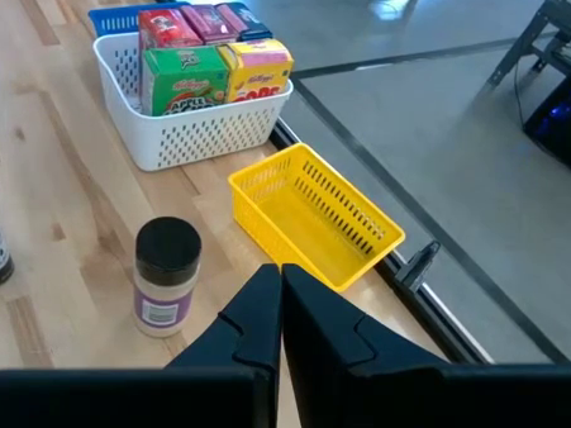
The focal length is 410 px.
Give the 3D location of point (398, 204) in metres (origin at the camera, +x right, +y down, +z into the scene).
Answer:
(0.473, -0.040, 1.807)

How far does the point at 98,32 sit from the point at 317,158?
1.090 ft

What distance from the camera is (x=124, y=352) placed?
12.76 inches

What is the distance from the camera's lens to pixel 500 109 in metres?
2.57

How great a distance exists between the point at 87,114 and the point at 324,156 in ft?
4.81

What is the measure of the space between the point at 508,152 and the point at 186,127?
229.3cm

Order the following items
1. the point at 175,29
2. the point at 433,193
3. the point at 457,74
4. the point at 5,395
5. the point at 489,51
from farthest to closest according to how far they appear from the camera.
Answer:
the point at 489,51, the point at 457,74, the point at 433,193, the point at 175,29, the point at 5,395

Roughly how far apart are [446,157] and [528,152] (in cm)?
56.7

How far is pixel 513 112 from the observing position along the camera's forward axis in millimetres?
2589

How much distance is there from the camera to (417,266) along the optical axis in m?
0.44

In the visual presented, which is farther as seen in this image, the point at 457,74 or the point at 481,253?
the point at 457,74

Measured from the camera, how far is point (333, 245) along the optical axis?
453 mm

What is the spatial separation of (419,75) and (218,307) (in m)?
2.56

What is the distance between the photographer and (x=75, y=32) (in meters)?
0.57

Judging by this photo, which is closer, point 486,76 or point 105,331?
point 105,331

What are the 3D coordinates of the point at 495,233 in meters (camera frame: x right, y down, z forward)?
(0.899, 0.085, 1.861)

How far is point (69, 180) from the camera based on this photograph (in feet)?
1.35

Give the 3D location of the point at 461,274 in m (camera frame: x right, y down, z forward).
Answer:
(0.674, 0.232, 1.656)

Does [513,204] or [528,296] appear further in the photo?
[513,204]

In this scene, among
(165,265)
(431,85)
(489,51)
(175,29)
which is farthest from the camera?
(489,51)

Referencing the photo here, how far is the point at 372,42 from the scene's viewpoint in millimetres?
2713

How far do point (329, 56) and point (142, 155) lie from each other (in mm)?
2258

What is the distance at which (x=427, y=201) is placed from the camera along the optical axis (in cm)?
187.3
